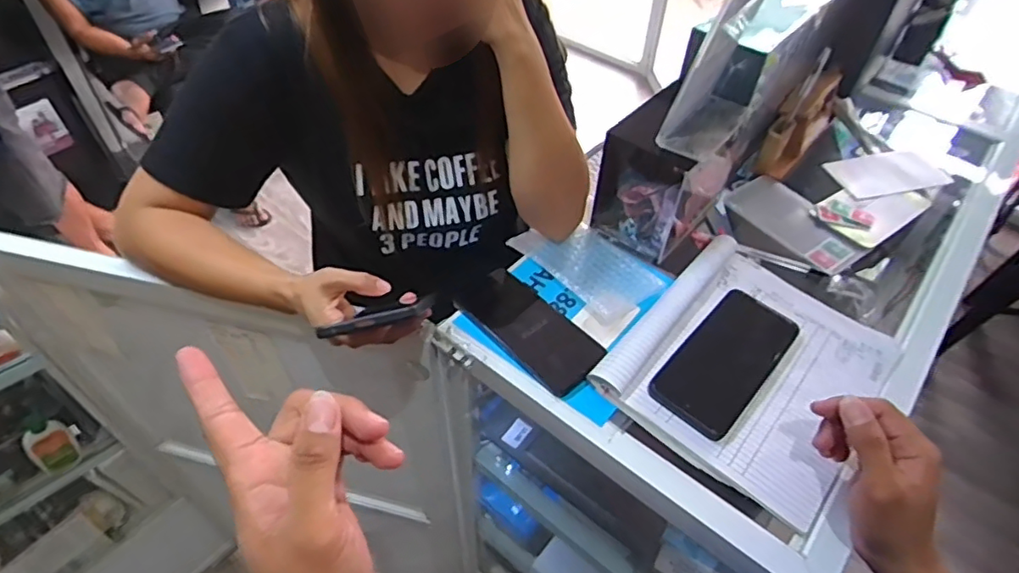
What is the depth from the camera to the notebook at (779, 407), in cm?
56.7
